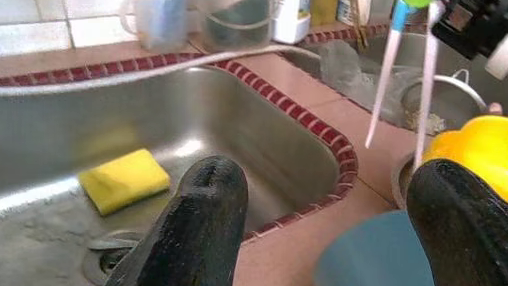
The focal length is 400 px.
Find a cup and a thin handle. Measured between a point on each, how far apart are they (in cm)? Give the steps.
Cup: pixel (161, 15), depth ≈ 51.8 cm
Thin handle: pixel (128, 1), depth ≈ 53.7 cm
Offset in the image plane ≈ 5.7 cm
Depth offset = 53.7 - 51.8 = 1.9 cm
Total distance = sqrt(offset in the image plane^2 + depth offset^2) = sqrt(5.7^2 + 1.9^2) = 6.0 cm
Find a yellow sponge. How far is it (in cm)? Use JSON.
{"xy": [130, 178], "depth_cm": 51.8}
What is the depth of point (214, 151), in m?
0.591
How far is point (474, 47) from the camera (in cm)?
18.3
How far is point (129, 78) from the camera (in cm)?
48.5
